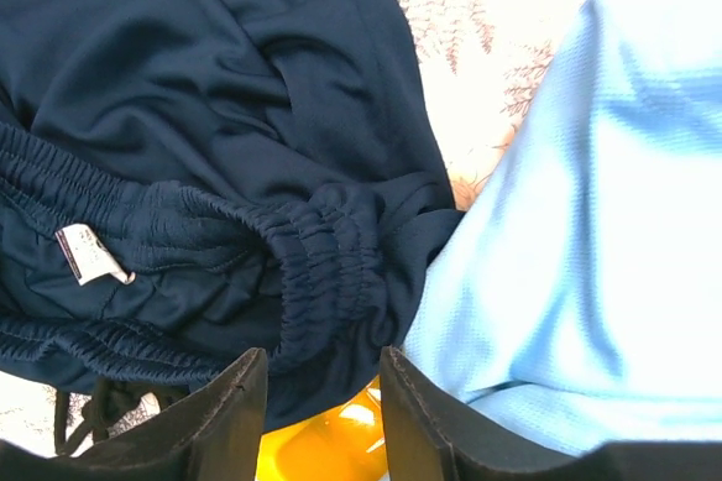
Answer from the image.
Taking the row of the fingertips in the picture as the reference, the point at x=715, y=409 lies below it.
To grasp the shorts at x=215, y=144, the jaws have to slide left.
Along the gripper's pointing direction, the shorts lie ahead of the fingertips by 14cm.
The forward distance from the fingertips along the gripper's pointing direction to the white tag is 10cm.
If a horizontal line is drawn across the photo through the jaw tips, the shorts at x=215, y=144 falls above it.
